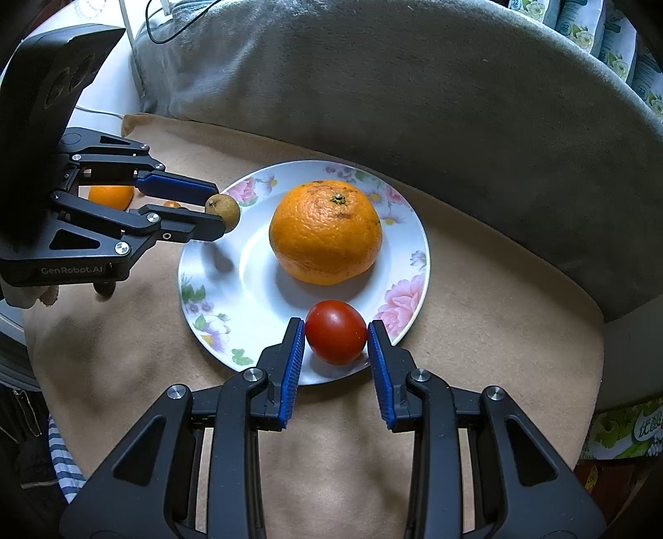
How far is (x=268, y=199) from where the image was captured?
8.31 inches

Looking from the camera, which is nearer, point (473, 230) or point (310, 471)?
point (310, 471)

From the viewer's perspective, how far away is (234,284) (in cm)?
18.2

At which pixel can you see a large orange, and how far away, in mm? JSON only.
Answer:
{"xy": [325, 231], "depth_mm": 143}

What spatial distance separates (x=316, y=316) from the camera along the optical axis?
0.121 meters

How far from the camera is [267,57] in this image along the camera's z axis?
0.525 feet

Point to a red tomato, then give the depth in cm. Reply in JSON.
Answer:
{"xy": [336, 331], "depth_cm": 11.5}

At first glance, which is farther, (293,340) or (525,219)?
(525,219)

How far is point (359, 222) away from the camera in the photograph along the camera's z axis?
0.488 ft

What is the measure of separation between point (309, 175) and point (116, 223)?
15.9 centimetres

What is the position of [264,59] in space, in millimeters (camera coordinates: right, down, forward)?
(-59, -175, 162)

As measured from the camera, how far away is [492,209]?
0.177 m

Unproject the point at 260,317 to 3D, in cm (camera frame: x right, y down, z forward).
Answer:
(-5.0, 3.8, 17.1)

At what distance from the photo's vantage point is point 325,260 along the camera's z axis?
147 mm

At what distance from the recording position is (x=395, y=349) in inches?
3.71

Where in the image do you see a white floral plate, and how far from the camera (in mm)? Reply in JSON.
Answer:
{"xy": [232, 290], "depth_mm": 178}

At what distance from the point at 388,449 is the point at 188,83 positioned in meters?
0.425

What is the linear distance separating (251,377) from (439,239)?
0.563 feet

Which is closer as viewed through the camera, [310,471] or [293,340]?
[293,340]

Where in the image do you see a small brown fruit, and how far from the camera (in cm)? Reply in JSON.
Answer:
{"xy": [224, 212], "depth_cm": 15.1}

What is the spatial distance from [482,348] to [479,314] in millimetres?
26
